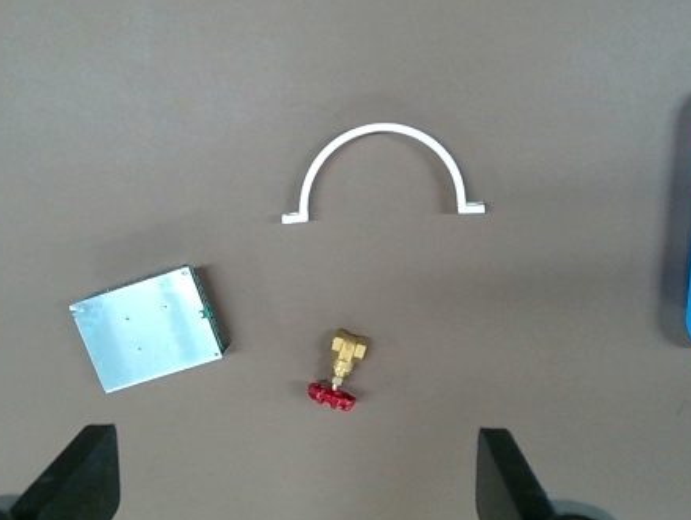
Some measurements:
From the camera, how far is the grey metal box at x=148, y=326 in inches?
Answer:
23.9 inches.
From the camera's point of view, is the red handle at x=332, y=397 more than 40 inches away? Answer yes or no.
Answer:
No.
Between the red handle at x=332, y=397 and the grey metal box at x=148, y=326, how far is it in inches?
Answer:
7.8 inches.
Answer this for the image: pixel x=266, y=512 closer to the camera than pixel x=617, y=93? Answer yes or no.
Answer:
No.
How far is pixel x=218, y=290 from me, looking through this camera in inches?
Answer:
25.1 inches.
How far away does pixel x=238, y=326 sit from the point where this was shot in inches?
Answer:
25.5 inches.
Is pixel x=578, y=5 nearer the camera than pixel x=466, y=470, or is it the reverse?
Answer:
Pixel x=578, y=5.
